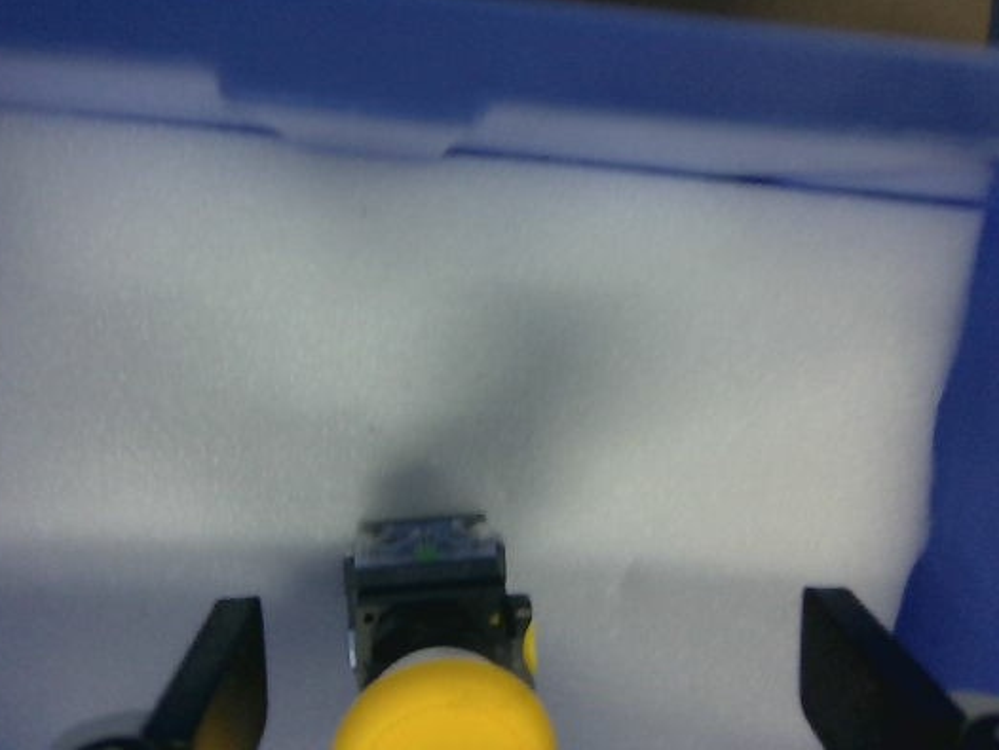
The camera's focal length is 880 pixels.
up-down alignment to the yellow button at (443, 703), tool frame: 0.018 metres down
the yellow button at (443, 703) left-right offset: 0.015 metres left
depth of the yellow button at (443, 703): 0.163 metres
